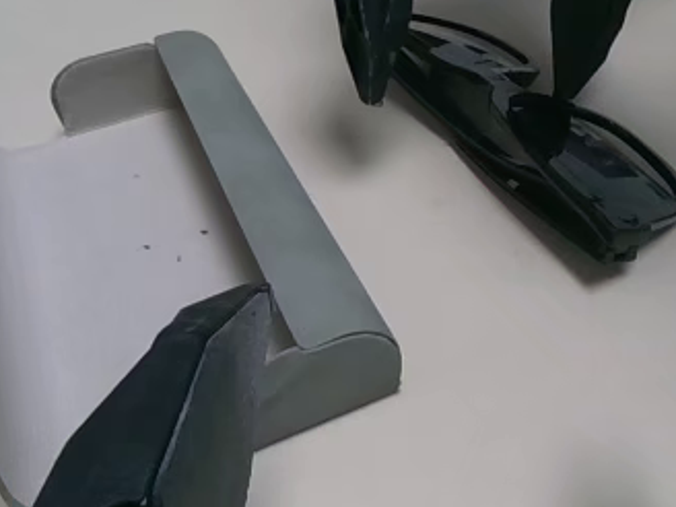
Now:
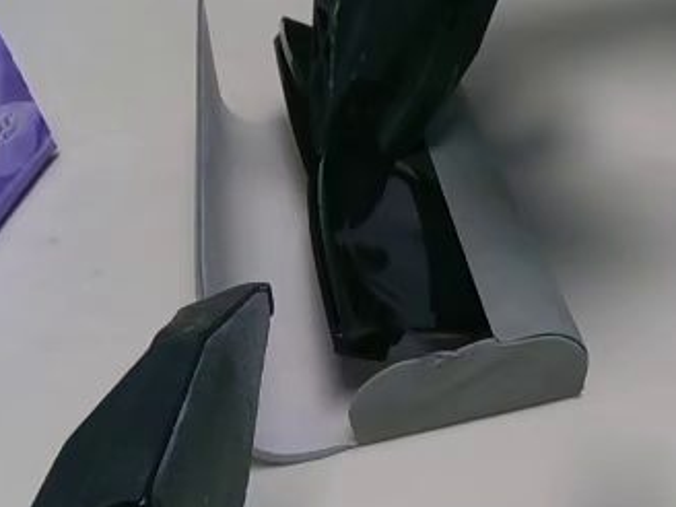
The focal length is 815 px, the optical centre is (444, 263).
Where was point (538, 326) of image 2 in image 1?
[346, 326]
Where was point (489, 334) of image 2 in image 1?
[292, 342]
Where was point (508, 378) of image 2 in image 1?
[320, 385]
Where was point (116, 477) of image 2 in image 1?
on the gripper
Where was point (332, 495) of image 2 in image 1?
out of view
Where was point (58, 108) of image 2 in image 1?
out of view
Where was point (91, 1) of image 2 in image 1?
out of view
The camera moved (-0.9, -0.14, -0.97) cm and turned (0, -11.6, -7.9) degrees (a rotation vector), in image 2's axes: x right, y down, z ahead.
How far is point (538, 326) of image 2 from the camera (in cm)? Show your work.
Match in image 1: (346, 326)
Lens distortion: small
With the camera's turn undone = (346, 326) rotated by (0, 11.6, 7.9) degrees = (503, 323)
Disparity in x = 503 - 538 = -35 px
Pixels from centre = 503 - 444 = 59 px
Depth = (focal length · move right - pixels from centre · move ahead) / disparity = (815 · (-0.9) - 59 · (-0.97)) / (-35) = (-733.5 - (-57.23)) / (-35) = -676.27 / (-35) = 19.3 cm
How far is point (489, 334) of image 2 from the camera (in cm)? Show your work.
Match in image 1: (292, 342)
Lens distortion: small
With the camera's turn undone = (292, 342) rotated by (0, 11.6, 7.9) degrees = (449, 331)
Disparity in x = 449 - 489 = -40 px
Pixels from centre = 449 - 444 = 5 px
Depth = (focal length · move right - pixels from centre · move ahead) / disparity = (815 · (-0.9) - 5 · (-0.97)) / (-40) = (-733.5 - (-4.85)) / (-40) = -728.65 / (-40) = 18.2 cm
